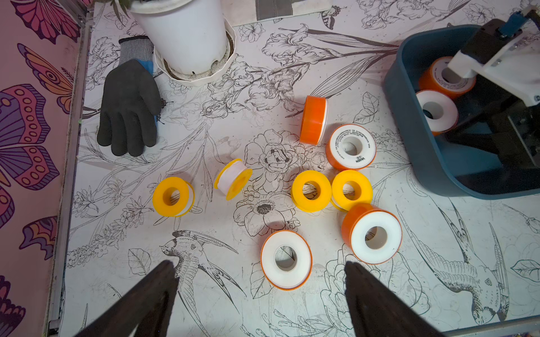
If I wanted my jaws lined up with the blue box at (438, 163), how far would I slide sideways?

23.6 cm to the right

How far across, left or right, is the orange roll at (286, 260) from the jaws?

3.7 cm to the right

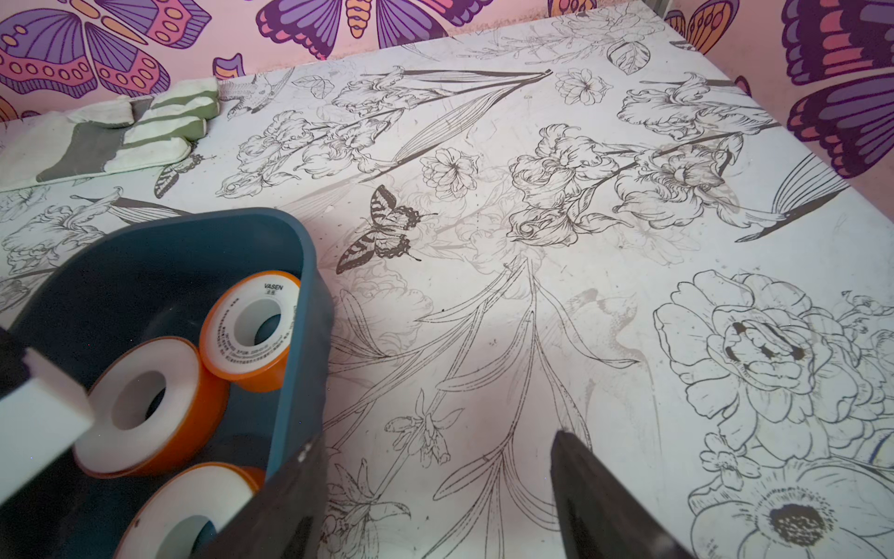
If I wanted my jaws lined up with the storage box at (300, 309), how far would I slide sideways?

7.1 cm to the left

